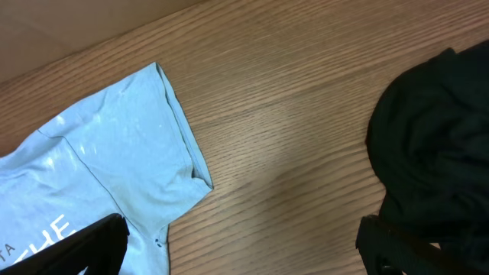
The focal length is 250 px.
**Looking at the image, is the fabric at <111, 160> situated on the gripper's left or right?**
Looks like left.

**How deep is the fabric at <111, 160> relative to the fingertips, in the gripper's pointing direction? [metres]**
The fabric at <111, 160> is 0.213 m ahead.

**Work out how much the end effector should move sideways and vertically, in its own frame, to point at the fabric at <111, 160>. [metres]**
The gripper should go 0.176 m left and 0.094 m down.

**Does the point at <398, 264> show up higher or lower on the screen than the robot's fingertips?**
The point at <398, 264> is lower in the picture.

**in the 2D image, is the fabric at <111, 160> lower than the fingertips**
No.

